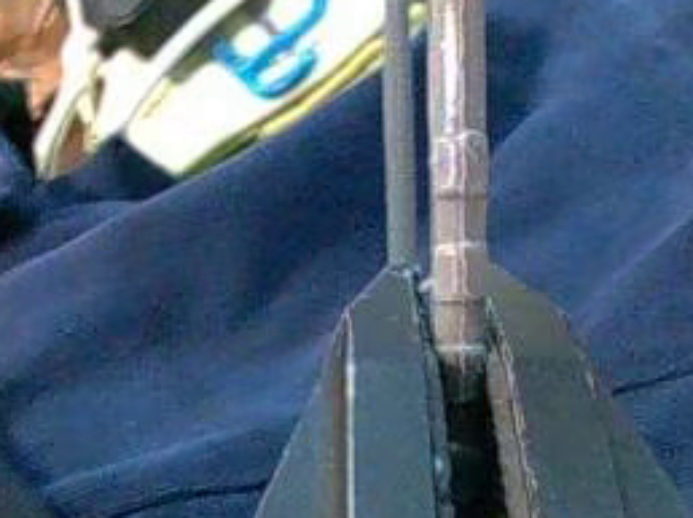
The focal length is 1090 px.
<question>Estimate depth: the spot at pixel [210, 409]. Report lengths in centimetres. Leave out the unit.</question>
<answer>22</answer>
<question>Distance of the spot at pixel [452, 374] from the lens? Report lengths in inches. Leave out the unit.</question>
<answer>4</answer>
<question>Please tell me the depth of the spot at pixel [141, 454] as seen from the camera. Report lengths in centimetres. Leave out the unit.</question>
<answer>21</answer>
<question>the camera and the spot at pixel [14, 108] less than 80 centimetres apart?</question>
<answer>Yes</answer>
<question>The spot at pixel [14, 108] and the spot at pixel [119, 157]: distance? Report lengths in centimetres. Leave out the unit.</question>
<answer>6</answer>
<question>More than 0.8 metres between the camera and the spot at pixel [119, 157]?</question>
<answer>No</answer>
